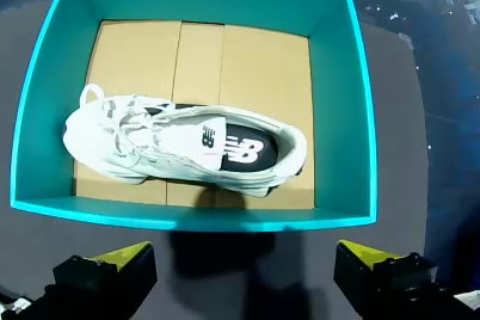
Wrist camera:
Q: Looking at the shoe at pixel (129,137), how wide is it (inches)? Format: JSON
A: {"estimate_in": 3.0}
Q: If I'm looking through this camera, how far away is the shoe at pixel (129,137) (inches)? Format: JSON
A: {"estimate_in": 9.4}
